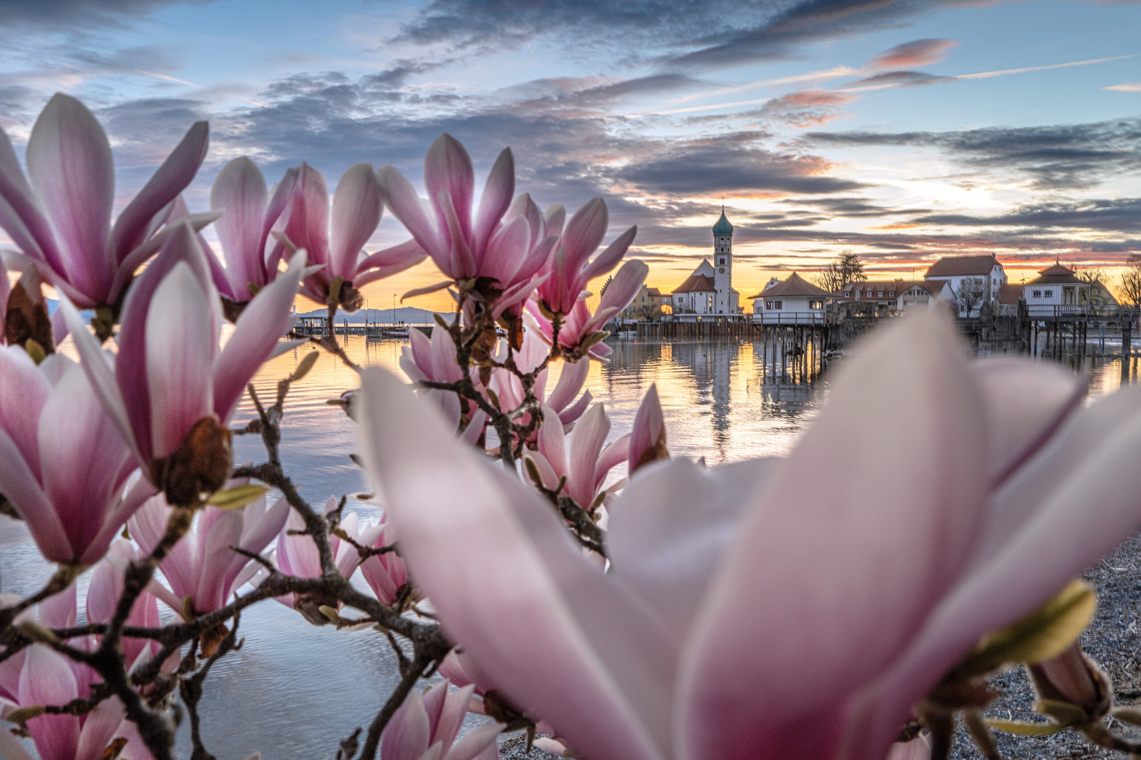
straight-line distance the pink magnolia flower at (184, 365) to the magnolia petal at (75, 186): 0.082 m
straight-line distance pixel (570, 342) to pixel (711, 534): 0.094 m
straight-line distance pixel (889, 578) to pixel (319, 237): 0.257 m
the pink magnolia flower at (184, 365) camera depth: 0.390 m
the magnolia petal at (75, 186) camera range: 0.394 m
range to pixel (889, 578): 0.386 m
